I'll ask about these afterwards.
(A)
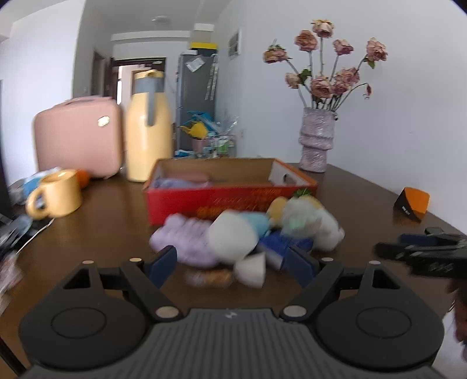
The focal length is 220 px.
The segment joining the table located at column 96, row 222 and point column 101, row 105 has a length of 35.0 centimeters.
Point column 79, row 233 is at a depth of 32.2 centimeters.
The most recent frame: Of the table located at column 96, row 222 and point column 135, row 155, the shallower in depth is the table located at column 96, row 222.
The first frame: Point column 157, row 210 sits 36.1 centimeters from the camera.
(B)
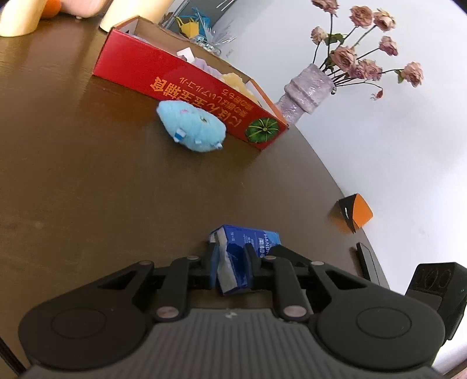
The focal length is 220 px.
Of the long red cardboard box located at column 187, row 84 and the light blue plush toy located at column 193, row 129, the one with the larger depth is the long red cardboard box.
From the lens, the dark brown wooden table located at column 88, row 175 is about 14.3 centimeters away.
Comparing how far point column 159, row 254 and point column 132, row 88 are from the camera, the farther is point column 132, row 88.
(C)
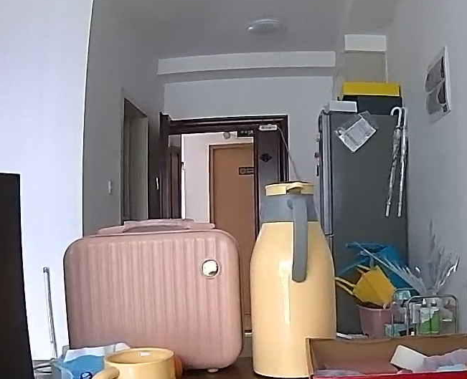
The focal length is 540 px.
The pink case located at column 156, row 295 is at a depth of 87.3 centimeters.
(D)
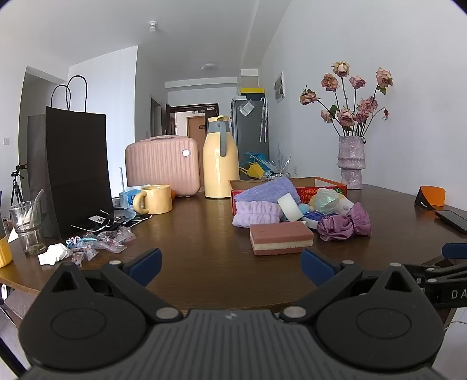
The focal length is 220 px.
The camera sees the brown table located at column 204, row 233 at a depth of 46.1 centimeters.
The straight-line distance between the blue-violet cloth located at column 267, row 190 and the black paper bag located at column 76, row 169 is 50.6 centimeters.
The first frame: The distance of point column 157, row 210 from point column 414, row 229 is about 57.9 centimeters.
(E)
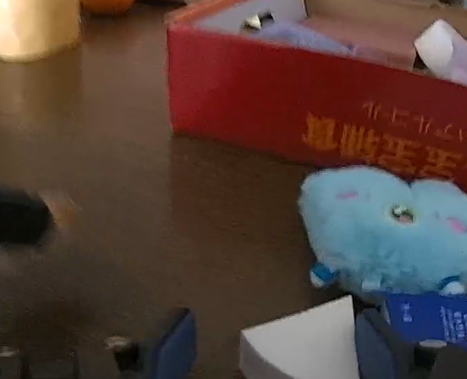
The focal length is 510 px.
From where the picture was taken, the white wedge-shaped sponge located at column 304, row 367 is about 14.9 centimeters away.
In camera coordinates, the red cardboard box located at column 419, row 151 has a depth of 25.2 centimeters.
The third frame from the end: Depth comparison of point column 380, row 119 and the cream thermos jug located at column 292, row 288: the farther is point column 380, row 119.
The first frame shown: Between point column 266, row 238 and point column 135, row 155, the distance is 43.7 centimeters.
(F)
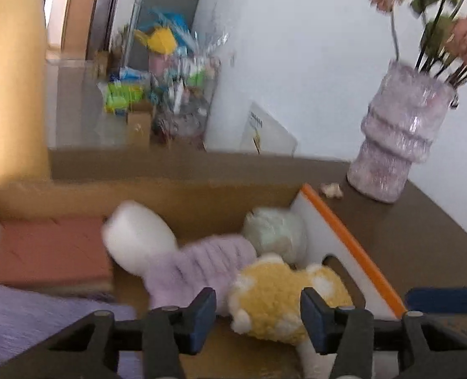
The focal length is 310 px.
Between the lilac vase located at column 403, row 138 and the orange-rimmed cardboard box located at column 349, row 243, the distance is 28.2 centimeters.
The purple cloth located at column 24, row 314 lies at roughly 15.7 centimeters from the camera.
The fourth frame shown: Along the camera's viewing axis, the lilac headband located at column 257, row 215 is 44.6 centimeters out.
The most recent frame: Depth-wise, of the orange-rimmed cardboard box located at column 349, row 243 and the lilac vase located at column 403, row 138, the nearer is the orange-rimmed cardboard box.
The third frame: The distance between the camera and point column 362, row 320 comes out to 317.7 centimeters.
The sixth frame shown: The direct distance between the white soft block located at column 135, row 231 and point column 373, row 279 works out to 19.8 centimeters.
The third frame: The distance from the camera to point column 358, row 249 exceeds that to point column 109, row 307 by 223.2 centimeters.
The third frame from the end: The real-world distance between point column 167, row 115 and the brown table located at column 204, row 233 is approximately 457.4 centimeters.
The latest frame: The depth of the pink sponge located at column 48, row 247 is 22.1 centimeters.
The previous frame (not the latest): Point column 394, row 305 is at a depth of 16.4 centimeters.
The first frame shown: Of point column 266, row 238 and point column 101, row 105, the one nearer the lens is point column 266, row 238.
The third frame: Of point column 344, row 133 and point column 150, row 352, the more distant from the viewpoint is point column 344, row 133.
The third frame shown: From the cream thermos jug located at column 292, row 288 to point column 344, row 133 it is 281.6 centimeters.
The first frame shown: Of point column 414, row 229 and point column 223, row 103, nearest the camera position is point column 414, row 229.
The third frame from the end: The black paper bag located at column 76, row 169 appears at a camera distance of 47.3 centimeters.
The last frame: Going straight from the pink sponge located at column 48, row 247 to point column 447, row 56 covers 53.0 centimeters.
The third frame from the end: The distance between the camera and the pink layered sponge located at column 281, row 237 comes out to 34.0 centimeters.
